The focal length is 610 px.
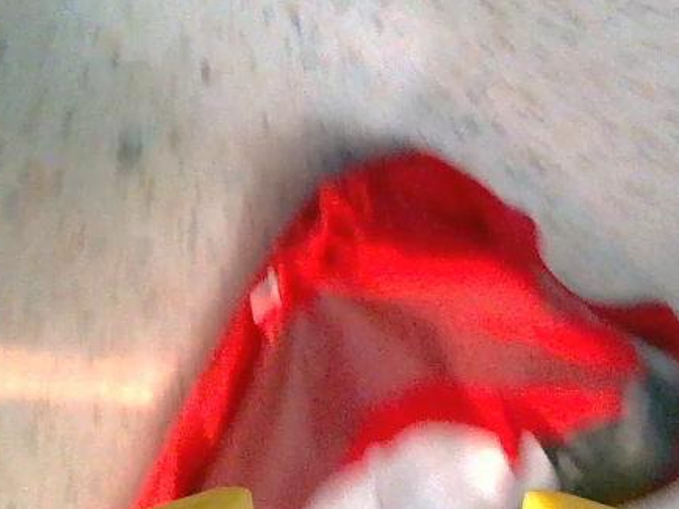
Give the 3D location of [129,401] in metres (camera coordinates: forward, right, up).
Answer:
(0.144, -0.049, -0.035)

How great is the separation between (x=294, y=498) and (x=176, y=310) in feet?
0.180

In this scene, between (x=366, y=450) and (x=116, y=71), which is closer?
(x=116, y=71)

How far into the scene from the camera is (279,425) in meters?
0.143

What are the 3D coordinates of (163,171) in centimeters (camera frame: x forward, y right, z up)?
(12.7, -3.5, 1.7)

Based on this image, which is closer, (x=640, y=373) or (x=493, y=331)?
(x=493, y=331)

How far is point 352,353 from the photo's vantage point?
0.146 m

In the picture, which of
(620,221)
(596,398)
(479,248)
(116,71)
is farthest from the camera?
(620,221)

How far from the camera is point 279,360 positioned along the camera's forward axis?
14.1 cm

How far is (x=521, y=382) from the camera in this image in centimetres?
15.8

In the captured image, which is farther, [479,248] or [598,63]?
[598,63]

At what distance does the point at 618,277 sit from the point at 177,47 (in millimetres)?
169

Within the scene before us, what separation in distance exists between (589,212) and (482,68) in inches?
2.69

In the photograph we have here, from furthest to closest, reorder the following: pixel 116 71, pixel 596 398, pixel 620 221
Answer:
1. pixel 620 221
2. pixel 596 398
3. pixel 116 71

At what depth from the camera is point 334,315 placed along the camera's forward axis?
143mm

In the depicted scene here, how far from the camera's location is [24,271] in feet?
0.402

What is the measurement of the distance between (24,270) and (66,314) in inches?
0.50

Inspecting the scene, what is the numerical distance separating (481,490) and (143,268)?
0.112 m

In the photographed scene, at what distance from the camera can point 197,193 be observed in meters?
0.132

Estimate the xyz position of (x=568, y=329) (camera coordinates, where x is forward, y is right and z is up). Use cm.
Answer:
(15.3, 5.9, -1.9)

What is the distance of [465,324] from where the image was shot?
150mm

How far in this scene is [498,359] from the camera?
0.156 meters

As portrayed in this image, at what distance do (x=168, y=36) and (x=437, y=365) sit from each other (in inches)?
3.76
